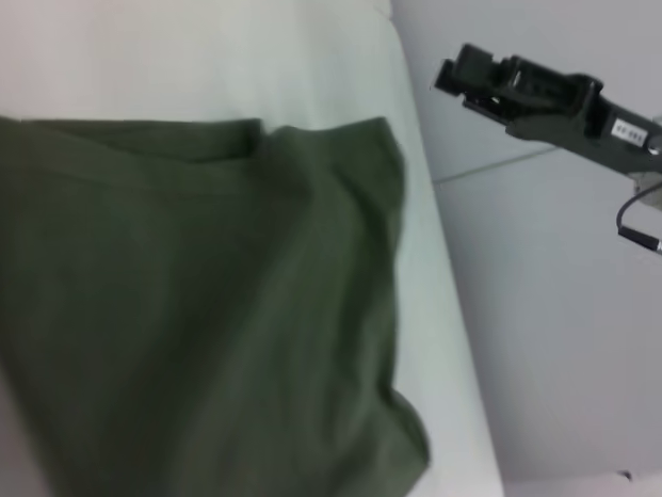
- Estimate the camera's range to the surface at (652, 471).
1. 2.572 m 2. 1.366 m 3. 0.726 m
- 3. 0.726 m
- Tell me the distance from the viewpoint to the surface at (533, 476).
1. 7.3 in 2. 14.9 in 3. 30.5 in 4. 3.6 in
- 3. 30.5 in
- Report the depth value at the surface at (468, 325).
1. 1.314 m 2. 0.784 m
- 2. 0.784 m
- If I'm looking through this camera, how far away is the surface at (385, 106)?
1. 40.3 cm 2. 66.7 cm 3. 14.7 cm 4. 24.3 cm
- 2. 66.7 cm
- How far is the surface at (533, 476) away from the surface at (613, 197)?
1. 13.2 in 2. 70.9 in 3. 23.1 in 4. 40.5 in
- 1. 13.2 in
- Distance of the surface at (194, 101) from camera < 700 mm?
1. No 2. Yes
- 2. Yes
